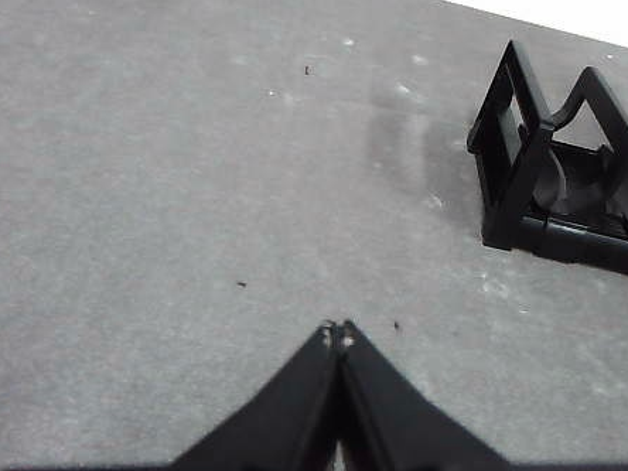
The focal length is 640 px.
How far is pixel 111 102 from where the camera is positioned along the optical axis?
385mm

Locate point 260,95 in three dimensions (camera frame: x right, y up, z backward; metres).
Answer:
(-0.036, 0.095, -0.433)

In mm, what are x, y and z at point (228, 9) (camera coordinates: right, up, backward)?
(-72, 192, -541)

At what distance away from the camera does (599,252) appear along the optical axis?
354 millimetres

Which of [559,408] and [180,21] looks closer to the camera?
[559,408]

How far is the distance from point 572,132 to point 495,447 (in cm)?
32.7

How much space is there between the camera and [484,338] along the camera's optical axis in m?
0.30

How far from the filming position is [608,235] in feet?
1.16

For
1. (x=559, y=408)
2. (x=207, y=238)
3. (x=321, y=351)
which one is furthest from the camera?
(x=207, y=238)

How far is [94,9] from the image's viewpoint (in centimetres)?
48.2

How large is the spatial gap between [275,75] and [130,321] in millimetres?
255

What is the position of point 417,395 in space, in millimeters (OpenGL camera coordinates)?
(16, -24, -98)

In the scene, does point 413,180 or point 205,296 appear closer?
point 205,296

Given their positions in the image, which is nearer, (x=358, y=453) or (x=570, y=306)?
(x=358, y=453)

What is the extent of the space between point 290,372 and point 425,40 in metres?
0.53

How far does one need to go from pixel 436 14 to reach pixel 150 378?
53.3cm

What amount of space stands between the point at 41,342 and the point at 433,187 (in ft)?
0.77

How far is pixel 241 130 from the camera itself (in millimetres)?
393

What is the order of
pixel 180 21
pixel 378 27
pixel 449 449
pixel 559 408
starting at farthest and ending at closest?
pixel 378 27 → pixel 180 21 → pixel 559 408 → pixel 449 449

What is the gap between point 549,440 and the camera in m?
0.26

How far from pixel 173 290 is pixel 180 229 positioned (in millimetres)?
41

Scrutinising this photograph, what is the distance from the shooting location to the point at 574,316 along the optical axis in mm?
323

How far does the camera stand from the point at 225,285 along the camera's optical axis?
28.8 cm
